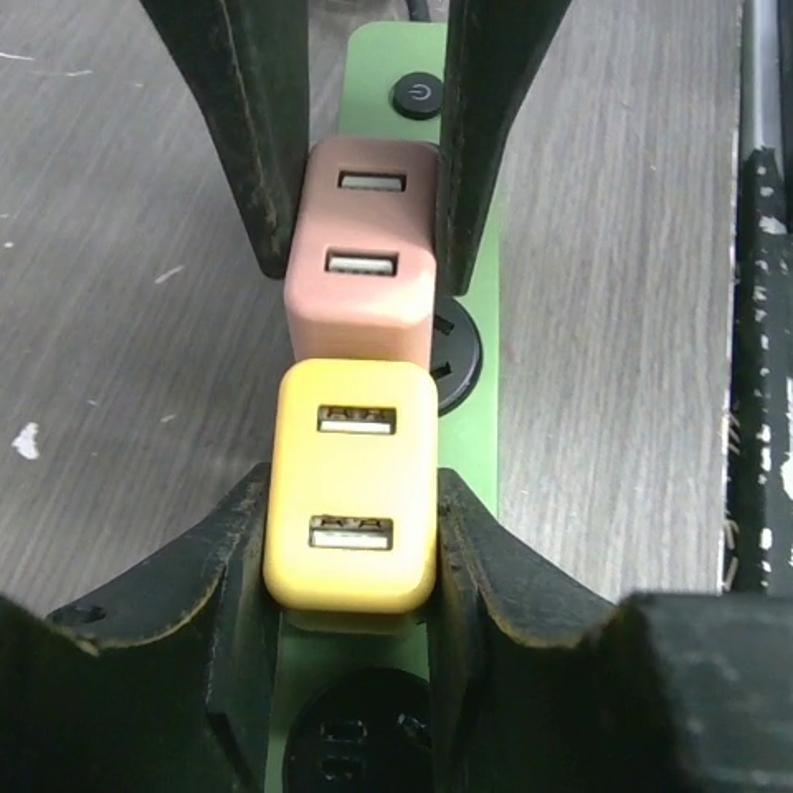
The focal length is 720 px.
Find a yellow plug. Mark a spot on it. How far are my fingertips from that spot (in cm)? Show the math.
Where the fingertips would meet: at (349, 487), depth ≈ 14.9 cm
Yellow plug: at (354, 479), depth ≈ 10.8 cm
Ahead = object depth − fingertip depth = 10.8 − 14.9 = -4.1 cm
Right of the fingertips ≈ 0.1 cm
Down from the fingertips ≈ -0.6 cm
Distance = √(ahead² + right² + down²) = √((-4.1)² + 0.1² + (-0.6)²) = 4.1 cm
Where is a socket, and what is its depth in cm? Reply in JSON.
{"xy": [456, 346], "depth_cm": 16.7}
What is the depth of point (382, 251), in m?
0.122
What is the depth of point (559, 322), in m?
0.225
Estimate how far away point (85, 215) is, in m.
0.226
